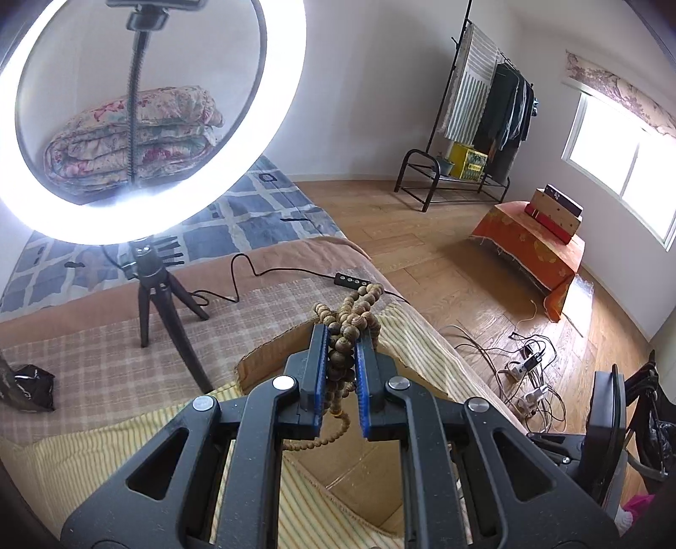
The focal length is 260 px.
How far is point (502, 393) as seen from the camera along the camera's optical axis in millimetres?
697

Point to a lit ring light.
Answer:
(156, 127)

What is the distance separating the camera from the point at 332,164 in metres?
1.76

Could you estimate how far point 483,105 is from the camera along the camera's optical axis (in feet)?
5.00

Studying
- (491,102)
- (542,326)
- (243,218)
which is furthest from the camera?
(491,102)

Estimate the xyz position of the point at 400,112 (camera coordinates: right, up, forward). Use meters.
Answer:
(0.472, 1.178, 1.705)

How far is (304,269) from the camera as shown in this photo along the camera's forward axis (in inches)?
19.68

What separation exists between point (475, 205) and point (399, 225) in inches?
48.82

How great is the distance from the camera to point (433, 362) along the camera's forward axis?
37.7cm

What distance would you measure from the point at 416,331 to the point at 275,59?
424 millimetres

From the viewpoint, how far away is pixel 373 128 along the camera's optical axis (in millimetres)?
1699

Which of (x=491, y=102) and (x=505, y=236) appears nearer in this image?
(x=505, y=236)

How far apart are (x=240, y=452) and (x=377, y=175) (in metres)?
2.15

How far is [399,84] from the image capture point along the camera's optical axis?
152.4cm

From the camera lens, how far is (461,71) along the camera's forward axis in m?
1.23

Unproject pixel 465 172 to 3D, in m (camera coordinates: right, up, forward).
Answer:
(1.036, 0.765, 1.853)

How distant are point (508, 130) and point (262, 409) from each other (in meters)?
2.31

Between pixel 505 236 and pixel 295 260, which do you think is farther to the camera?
pixel 505 236
